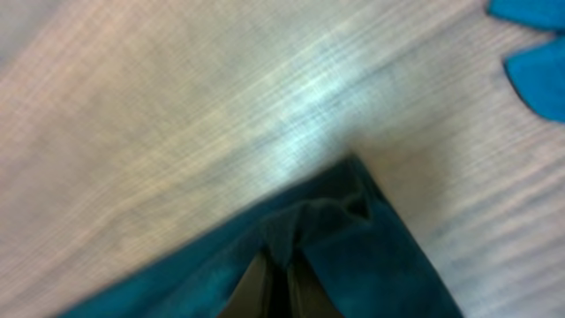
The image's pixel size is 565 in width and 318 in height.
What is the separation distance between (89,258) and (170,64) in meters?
0.16

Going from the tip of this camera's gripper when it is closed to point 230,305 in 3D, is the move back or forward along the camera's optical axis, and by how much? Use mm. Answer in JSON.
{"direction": "back", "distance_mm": 37}

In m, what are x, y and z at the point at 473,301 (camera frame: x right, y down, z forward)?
(0.101, 0.075, 0.148)

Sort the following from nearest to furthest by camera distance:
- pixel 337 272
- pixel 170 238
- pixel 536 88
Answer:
pixel 536 88, pixel 337 272, pixel 170 238

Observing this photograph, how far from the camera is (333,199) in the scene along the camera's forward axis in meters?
0.16

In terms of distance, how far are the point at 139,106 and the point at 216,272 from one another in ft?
0.40

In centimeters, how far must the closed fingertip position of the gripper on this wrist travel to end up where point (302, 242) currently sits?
7.6

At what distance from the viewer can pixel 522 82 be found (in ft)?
0.43

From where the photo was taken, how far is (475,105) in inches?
5.57

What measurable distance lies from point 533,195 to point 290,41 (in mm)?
147

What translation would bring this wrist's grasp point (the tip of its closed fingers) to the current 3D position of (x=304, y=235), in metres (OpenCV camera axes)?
(0.014, 0.010, 0.073)

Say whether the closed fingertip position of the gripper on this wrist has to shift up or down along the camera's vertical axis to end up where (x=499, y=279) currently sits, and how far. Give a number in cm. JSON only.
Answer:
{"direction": "down", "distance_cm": 2.7}

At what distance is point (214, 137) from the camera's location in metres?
0.18

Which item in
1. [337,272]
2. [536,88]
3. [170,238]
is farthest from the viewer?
[170,238]

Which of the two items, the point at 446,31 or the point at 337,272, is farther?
the point at 337,272

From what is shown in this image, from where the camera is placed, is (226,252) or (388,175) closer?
(388,175)

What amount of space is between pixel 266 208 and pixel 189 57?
106mm

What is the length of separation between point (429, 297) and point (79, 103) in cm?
25.9

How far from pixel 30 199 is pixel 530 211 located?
0.33 m

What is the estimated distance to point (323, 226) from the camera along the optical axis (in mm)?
165

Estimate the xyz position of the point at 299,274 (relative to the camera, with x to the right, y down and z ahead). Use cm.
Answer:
(0.5, 2.9, 7.1)

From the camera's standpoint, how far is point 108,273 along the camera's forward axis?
21.0cm

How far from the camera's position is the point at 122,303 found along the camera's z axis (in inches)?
8.19

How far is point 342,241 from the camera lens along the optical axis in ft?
0.54

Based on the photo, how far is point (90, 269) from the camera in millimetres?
214

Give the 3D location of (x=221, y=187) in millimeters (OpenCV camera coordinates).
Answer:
(-37, 19, 181)

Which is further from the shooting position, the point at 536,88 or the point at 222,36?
the point at 222,36
